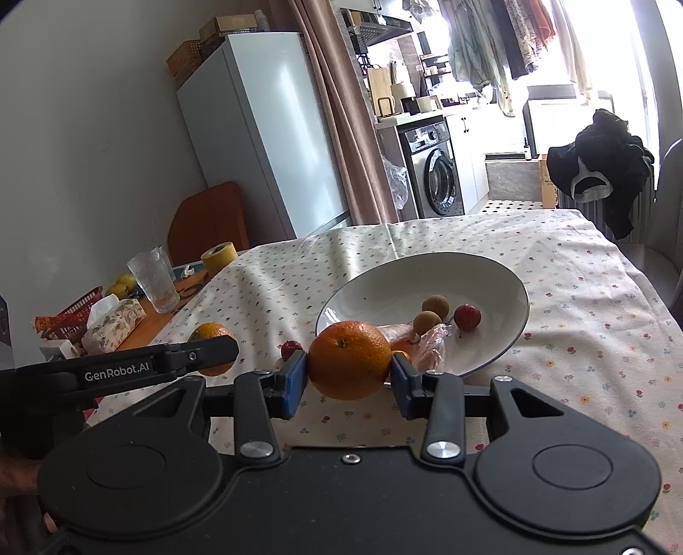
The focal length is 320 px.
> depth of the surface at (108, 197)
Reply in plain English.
The surface at (108, 197) is at a depth of 1.038 meters.
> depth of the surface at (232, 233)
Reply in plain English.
The surface at (232, 233) is at a depth of 1.178 meters.
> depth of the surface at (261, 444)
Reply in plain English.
The surface at (261, 444) is at a depth of 0.058 meters.
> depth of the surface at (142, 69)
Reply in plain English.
The surface at (142, 69) is at a depth of 1.005 meters.
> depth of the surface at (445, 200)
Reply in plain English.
The surface at (445, 200) is at a depth of 2.013 meters.
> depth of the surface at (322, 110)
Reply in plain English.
The surface at (322, 110) is at a depth of 1.210 meters.
